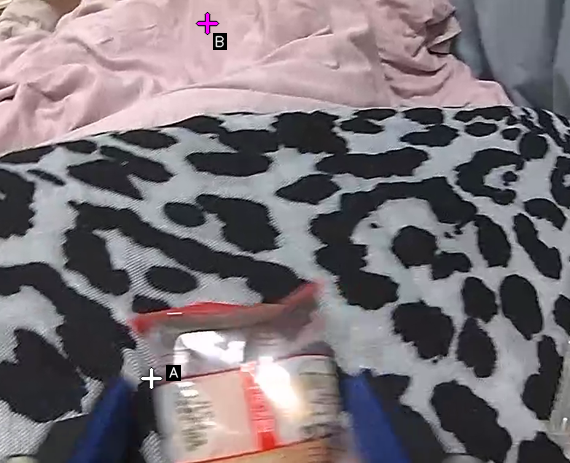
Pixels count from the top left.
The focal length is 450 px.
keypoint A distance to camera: 12.0 cm
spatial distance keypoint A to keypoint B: 59.8 cm
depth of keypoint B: 60.1 cm
